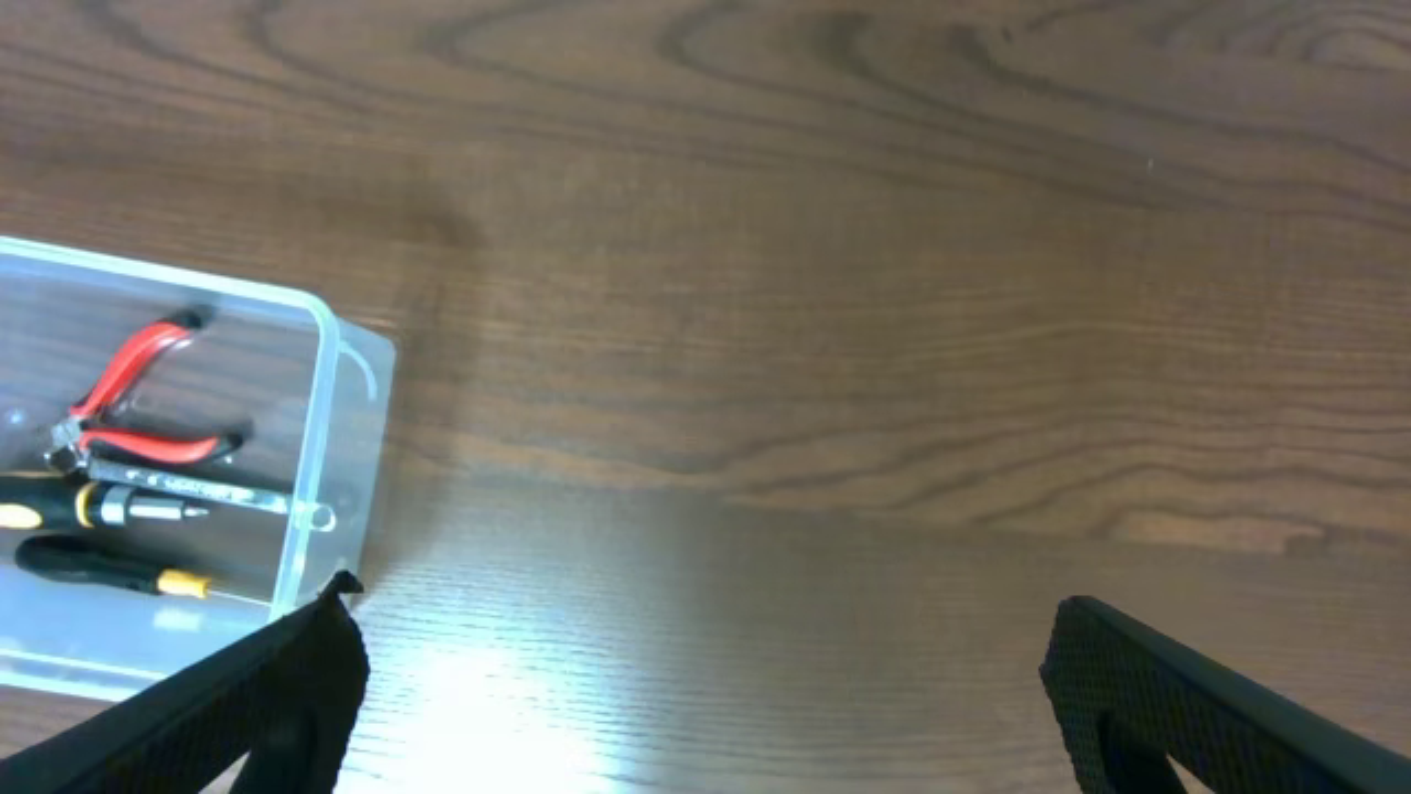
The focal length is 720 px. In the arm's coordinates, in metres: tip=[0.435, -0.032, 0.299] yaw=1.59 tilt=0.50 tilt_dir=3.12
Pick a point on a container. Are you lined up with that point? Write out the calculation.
Container: pixel (281, 373)
Going straight down, the gripper lands at: (691, 494)
Gap right in the picture ~ -0.234 m
Gap up in the picture ~ 0.068 m
Picture right, in the arm's axes = (cos(yaw), sin(yaw)) = (cos(1.59), sin(1.59)) = (-0.019, 1.000)
Picture up, in the arm's axes = (-sin(yaw), cos(yaw)) = (-1.000, -0.019)
Move = gap right * picture right + gap up * picture up = -0.234 * (-0.019, 1.000) + 0.068 * (-1.000, -0.019) = (-0.064, -0.235) m
Goal = tip + move = (0.435, -0.032) + (-0.064, -0.235) = (0.371, -0.267) m
Length of the move = sqrt((-0.064)**2 + (-0.235)**2) = 0.244 m
Lined up (within 0.02 m)? 0.244 >= 0.02, so no
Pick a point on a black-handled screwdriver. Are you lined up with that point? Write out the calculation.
Black-handled screwdriver: pixel (60, 559)
Going straight down, the gripper lands at: (691, 494)
Gap right in the picture ~ -0.337 m
Gap up in the picture ~ -0.034 m
Picture right, in the arm's axes = (cos(yaw), sin(yaw)) = (cos(1.59), sin(1.59)) = (-0.019, 1.000)
Picture up, in the arm's axes = (-sin(yaw), cos(yaw)) = (-1.000, -0.019)
Move = gap right * picture right + gap up * picture up = -0.337 * (-0.019, 1.000) + (-0.034) * (-1.000, -0.019) = (0.040, -0.336) m
Goal = tip + move = (0.435, -0.032) + (0.040, -0.336) = (0.475, -0.368) m
Length of the move = sqrt(0.040**2 + (-0.336)**2) = 0.338 m
Lined up (within 0.02 m)? 0.338 >= 0.02, so no
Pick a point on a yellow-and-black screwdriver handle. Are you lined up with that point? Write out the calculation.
Yellow-and-black screwdriver handle: pixel (47, 503)
Going straight down, the gripper lands at: (691, 494)
Gap right in the picture ~ -0.341 m
Gap up in the picture ~ -0.004 m
Picture right, in the arm's axes = (cos(yaw), sin(yaw)) = (cos(1.59), sin(1.59)) = (-0.019, 1.000)
Picture up, in the arm's axes = (-sin(yaw), cos(yaw)) = (-1.000, -0.019)
Move = gap right * picture right + gap up * picture up = -0.341 * (-0.019, 1.000) + (-0.004) * (-1.000, -0.019) = (0.010, -0.341) m
Goal = tip + move = (0.435, -0.032) + (0.010, -0.341) = (0.445, -0.373) m
Length of the move = sqrt(0.010**2 + (-0.341)**2) = 0.341 m
Lined up (within 0.02 m)? 0.341 >= 0.02, so no
